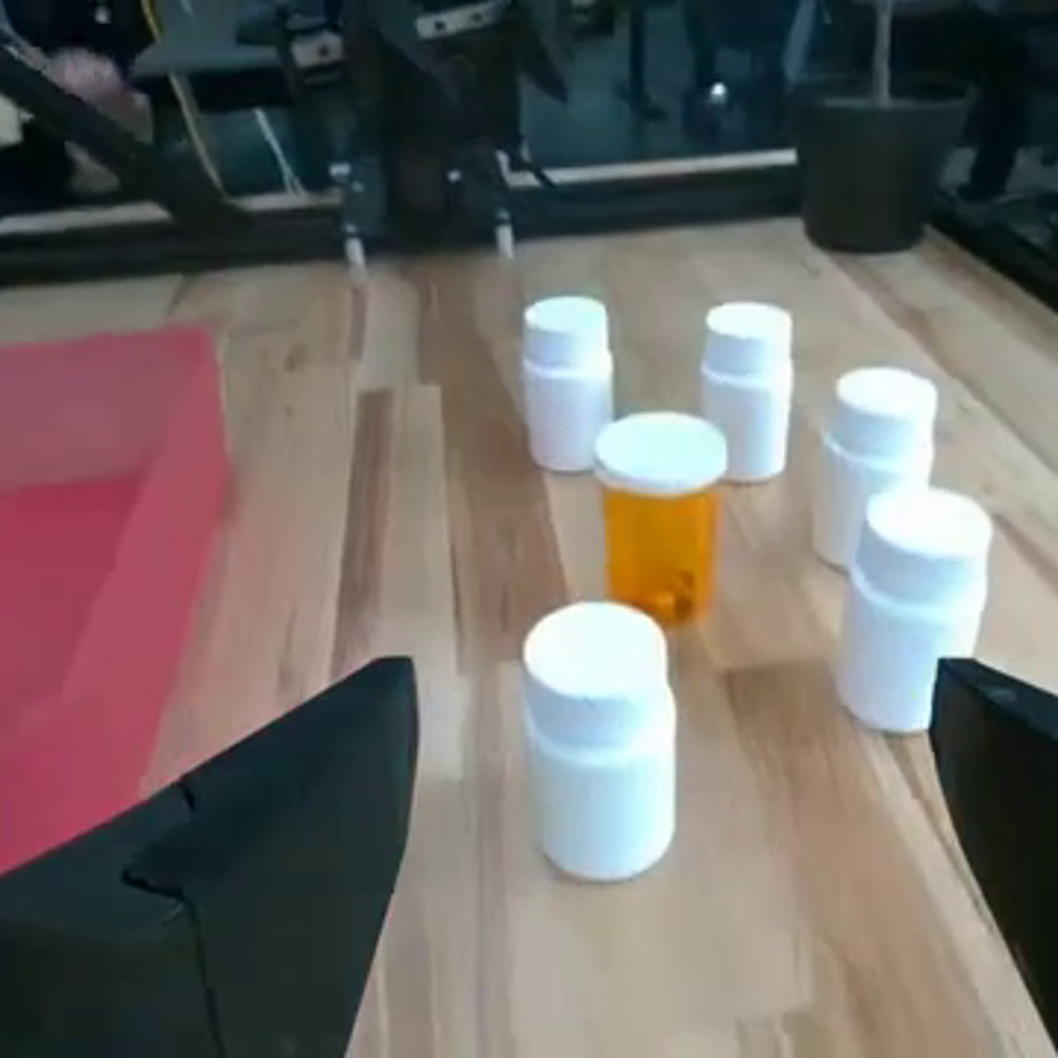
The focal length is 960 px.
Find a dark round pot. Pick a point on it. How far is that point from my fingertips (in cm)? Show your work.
Where the fingertips would meet: at (691, 693), depth ~ 10.9 cm
Dark round pot: at (871, 148), depth ~ 61.8 cm
Ahead = object depth - fingertip depth = 61.8 - 10.9 = 50.9 cm
Right of the fingertips ~ 16.7 cm
Down from the fingertips ~ -26.8 cm
Distance = sqrt(ahead**2 + right**2 + down**2) = sqrt(50.9**2 + 16.7**2 + (-26.8)**2) = 59.9 cm
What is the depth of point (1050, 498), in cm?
40.3
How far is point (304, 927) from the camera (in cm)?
7.3
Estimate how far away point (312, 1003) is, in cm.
7.5
